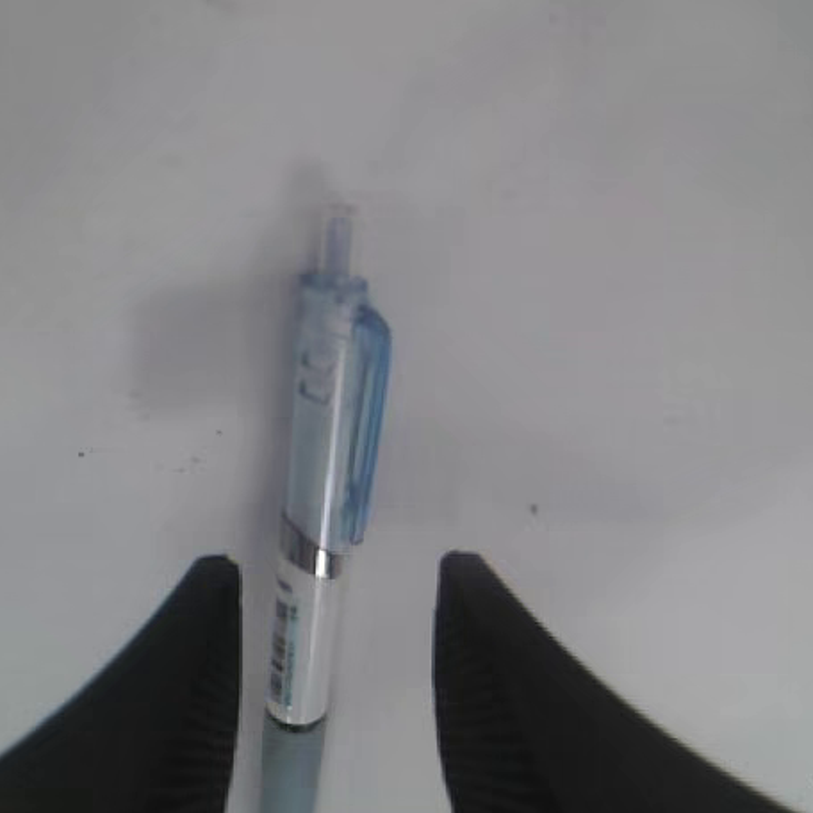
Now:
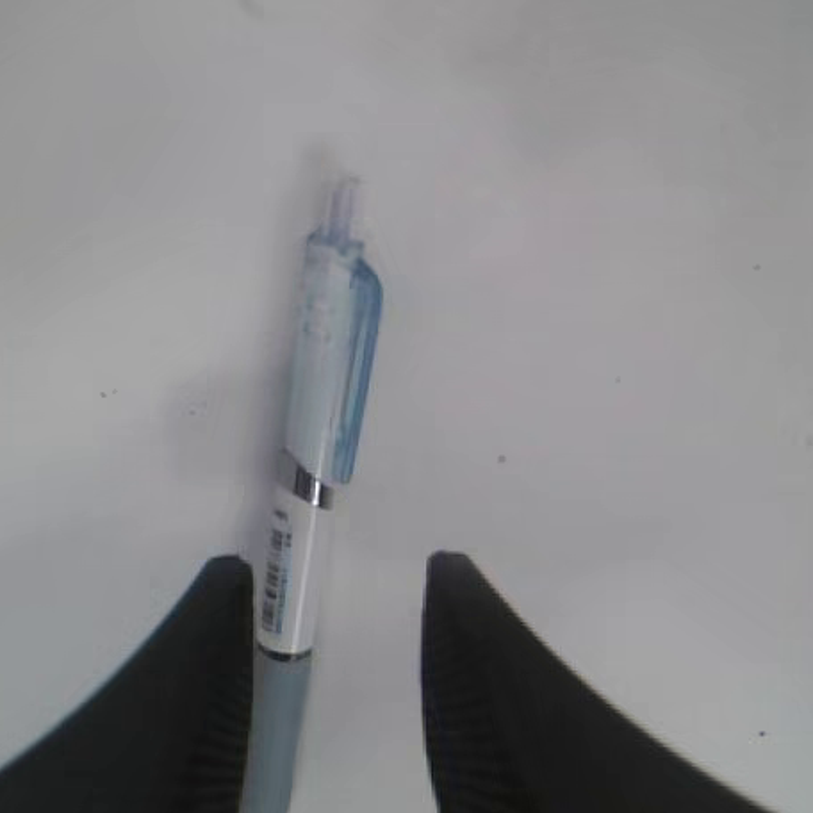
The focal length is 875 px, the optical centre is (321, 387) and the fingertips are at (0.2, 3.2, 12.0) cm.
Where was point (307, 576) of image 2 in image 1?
[316, 647]
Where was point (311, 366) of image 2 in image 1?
[309, 430]
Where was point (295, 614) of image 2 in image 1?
[304, 685]
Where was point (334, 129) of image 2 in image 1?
[324, 147]
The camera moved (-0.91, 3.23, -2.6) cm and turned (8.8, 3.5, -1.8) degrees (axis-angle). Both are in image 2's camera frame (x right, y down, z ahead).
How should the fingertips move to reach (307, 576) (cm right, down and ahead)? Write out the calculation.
Same point in image 1: (316, 647)
Lens distortion: small
With the camera's turn undone = (316, 647) rotated by (-8.8, -3.5, 1.8) degrees = (250, 801)
Parallax in y = 801 − 576 = 225 px
Pixels from centre = 801 − 387 = 414 px
Depth = (focal length × move down − pixels from centre × move ahead) / parallax = (875 × 3.23 − 414 × (-2.6)) / 225 = (2826.25 − (-1076.4)) / 225 = 3902.65 / 225 = 17.3 cm
Right of the camera = (x − centre x) × depth / focal length = (307 − 321) × 17.3 / 875 = -0.3 cm
Down from the camera = (y − centre y) × depth / focal length = (576 − 387) × 17.3 / 875 = 3.7 cm
From the fingertips = (right, down, depth) − fingertips = (-0.3, 3.7, 17.3) − (0.2, 3.2, 12.0) = (-0.5, 0.5, 5.3) cm
Between the fingers? no
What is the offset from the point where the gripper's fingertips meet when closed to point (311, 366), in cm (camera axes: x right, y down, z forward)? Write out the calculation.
Same point in image 1: (309, 430)
Lens distortion: small
With the camera's turn undone = (309, 430) rotated by (-8.8, -3.5, 1.8) degrees = (251, 566)
Parallax in y = 566 − 366 = 200 px
Pixels from centre = 566 − 387 = 179 px
Depth = (focal length × move down − pixels from centre × move ahead) / parallax = (875 × 3.23 − 179 × (-2.6)) / 200 = (2826.25 − (-465.4)) / 200 = 3291.65 / 200 = 16.5 cm
Right of the camera = (x − centre x) × depth / focal length = (311 − 321) × 16.5 / 875 = -0.2 cm
Down from the camera = (y − centre y) × depth / focal length = (366 − 387) × 16.5 / 875 = -0.4 cm
From the fingertips = (right, down, depth) − fingertips = (-0.2, -0.4, 16.5) − (0.2, 3.2, 12.0) = (-0.4, -3.6, 4.5) cm
Between the fingers? no
